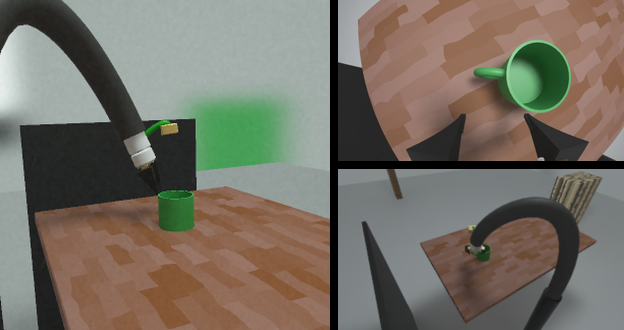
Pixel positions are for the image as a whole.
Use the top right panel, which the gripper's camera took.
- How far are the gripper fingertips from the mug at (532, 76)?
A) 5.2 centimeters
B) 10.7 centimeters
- B)
